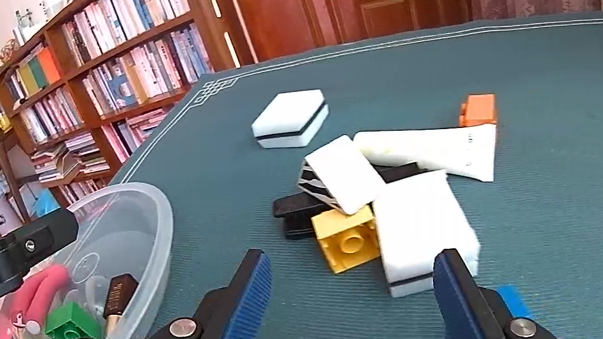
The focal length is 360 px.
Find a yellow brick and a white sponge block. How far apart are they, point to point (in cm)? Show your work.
Yellow brick: at (347, 239), depth ≈ 19.2 cm
White sponge block: at (294, 117), depth ≈ 30.6 cm
Difference across the image ≈ 9.2 cm
Depth difference = 30.6 − 19.2 = 11.4 cm
Straight-line distance = √(difference across the image² + depth difference²) = √(9.2² + 11.4²) = 14.6 cm
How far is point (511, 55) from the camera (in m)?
0.362
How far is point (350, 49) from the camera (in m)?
0.500
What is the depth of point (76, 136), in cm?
140.2
